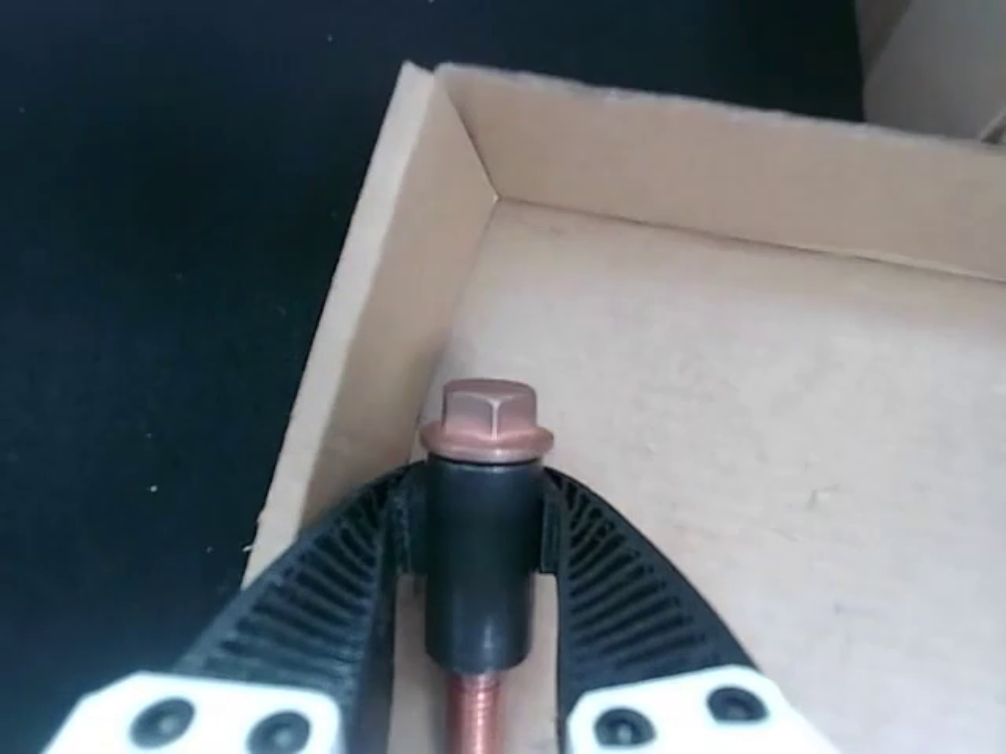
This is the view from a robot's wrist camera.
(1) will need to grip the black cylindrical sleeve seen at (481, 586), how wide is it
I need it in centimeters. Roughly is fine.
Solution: Probably around 2 cm.
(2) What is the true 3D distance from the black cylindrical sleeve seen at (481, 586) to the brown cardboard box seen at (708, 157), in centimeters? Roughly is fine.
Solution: ~8 cm
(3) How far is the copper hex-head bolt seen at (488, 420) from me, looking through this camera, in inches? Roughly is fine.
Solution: Around 4 in.
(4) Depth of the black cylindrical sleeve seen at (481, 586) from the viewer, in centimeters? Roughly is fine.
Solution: Roughly 12 cm from the viewpoint.
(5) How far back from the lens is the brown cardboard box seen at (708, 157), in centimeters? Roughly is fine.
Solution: It's about 12 cm away.
